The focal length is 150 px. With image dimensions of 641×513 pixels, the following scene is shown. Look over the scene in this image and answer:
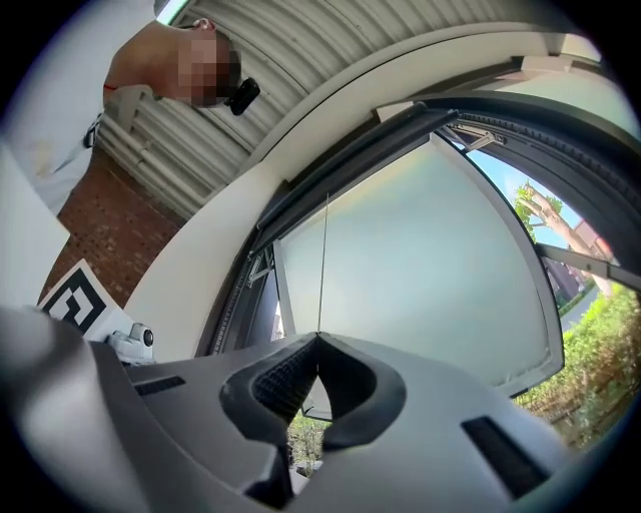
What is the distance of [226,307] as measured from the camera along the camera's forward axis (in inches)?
17.17

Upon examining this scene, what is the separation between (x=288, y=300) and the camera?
2.017 ft

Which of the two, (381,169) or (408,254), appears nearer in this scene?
(408,254)

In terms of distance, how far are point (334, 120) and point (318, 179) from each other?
2.643ft

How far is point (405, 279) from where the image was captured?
14.93 inches

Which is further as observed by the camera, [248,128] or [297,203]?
[248,128]

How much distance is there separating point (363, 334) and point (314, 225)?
0.452 m

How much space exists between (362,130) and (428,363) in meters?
1.370

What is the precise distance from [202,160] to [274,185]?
1.119m

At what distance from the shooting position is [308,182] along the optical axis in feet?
1.822

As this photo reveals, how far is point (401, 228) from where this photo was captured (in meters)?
0.417

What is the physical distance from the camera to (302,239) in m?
0.659

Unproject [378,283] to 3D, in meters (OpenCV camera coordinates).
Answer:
(0.171, 0.075, 0.424)

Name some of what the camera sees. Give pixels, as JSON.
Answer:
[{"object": "cord", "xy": [323, 260]}]

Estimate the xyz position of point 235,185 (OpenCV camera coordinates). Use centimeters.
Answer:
(-49.4, -42.5, 78.2)

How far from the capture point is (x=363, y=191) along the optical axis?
0.530 metres

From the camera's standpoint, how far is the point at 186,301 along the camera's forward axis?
0.391m

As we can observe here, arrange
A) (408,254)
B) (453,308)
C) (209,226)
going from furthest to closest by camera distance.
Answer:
1. (209,226)
2. (408,254)
3. (453,308)
